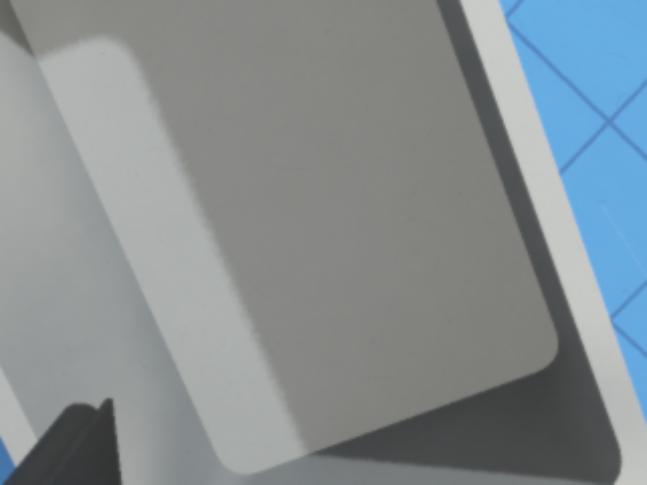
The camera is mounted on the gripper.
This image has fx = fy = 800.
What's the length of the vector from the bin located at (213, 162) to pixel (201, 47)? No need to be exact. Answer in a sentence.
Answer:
The distance from the bin located at (213, 162) to pixel (201, 47) is 24 mm.
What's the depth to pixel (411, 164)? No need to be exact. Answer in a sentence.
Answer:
From the look of it, pixel (411, 164) is 173 mm from the camera.
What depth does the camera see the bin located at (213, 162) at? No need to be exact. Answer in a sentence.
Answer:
From the lens, the bin located at (213, 162) is about 178 mm away.
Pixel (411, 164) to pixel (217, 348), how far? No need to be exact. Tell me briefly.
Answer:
Straight-line distance, pixel (411, 164) to pixel (217, 348): 60 mm.
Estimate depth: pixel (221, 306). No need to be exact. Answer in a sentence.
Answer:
From the viewpoint of this photo, pixel (221, 306) is 184 mm away.
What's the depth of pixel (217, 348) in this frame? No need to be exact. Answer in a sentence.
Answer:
Pixel (217, 348) sits 186 mm from the camera.
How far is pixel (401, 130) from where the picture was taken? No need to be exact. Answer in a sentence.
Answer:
Pixel (401, 130) lies at roughly 172 mm from the camera.
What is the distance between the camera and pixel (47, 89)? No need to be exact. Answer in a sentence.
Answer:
In this image, the depth of pixel (47, 89) is roughly 178 mm.
